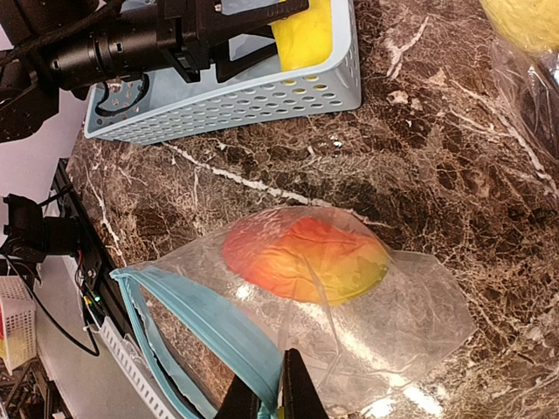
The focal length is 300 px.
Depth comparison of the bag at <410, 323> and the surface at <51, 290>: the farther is the surface at <51, 290>.
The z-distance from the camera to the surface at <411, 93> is 19.7 centimeters.
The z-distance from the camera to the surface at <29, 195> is 51.4 centimeters.
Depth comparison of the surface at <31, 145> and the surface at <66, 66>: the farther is the surface at <31, 145>.
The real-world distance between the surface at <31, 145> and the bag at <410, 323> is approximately 67.8 centimeters.
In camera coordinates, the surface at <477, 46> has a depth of 16.9 centimeters.
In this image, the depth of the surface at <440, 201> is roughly 18.4 centimeters.
